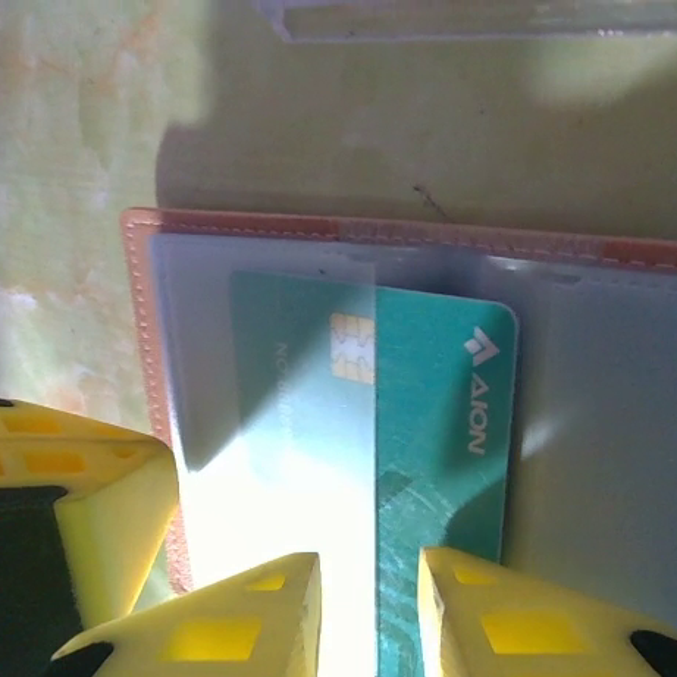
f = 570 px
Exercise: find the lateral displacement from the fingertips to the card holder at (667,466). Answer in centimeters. 4.0cm right, approximately.
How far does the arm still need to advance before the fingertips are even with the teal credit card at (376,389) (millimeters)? 10mm or so.
